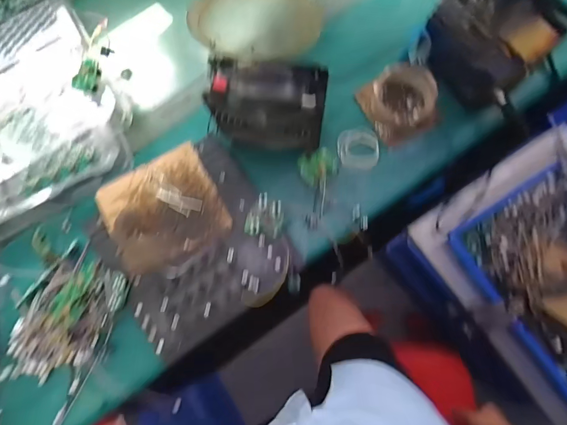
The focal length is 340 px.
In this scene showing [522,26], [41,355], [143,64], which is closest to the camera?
[522,26]

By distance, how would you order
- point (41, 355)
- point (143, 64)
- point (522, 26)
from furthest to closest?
point (143, 64)
point (41, 355)
point (522, 26)

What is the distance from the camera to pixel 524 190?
2.105ft

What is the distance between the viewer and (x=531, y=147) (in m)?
0.63

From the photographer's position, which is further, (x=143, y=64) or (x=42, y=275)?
(x=143, y=64)

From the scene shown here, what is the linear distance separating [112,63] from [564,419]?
0.96 m

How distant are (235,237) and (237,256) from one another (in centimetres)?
2.7

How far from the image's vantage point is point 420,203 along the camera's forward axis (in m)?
0.60

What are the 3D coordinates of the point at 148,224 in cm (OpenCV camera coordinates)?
(-19.6, 1.8, 48.9)

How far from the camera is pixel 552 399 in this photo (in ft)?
1.92

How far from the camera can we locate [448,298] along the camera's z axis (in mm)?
697

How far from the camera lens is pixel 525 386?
0.62m

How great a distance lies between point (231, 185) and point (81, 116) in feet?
0.86

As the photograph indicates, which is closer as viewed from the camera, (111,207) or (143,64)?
(111,207)

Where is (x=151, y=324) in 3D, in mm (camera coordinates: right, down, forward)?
(-183, 154, 467)

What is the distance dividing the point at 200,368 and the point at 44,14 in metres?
1.19

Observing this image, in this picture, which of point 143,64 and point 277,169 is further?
point 143,64

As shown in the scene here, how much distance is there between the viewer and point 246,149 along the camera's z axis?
509mm

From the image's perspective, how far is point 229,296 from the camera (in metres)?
0.46

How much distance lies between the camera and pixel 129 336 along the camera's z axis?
480 mm

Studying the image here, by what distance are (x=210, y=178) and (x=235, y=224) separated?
79 millimetres

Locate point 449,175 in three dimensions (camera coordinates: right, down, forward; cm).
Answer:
(26.9, -5.9, 54.7)

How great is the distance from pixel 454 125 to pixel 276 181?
26.8 cm
